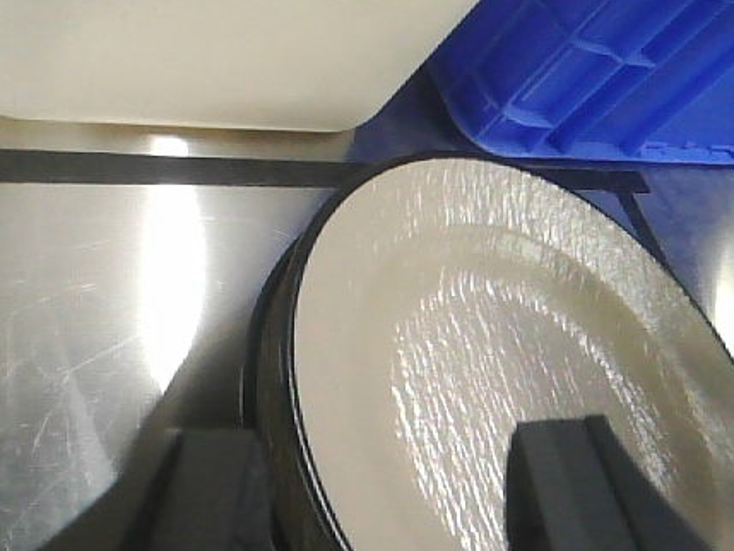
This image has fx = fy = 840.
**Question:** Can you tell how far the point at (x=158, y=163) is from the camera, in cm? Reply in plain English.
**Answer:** The estimated depth of the point at (x=158, y=163) from the camera is 35.3 centimetres.

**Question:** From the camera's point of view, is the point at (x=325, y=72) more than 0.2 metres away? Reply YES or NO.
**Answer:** YES

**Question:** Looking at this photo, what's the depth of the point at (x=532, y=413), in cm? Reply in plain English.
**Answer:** The range from the camera to the point at (x=532, y=413) is 33.3 centimetres.

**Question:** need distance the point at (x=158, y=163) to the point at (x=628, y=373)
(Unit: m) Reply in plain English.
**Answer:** A straight line from the point at (x=158, y=163) to the point at (x=628, y=373) would be 0.220 metres long.

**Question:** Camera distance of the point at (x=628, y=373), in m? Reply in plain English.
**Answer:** The depth of the point at (x=628, y=373) is 0.365 metres.

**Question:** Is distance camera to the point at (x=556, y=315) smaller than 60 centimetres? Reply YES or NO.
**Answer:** YES

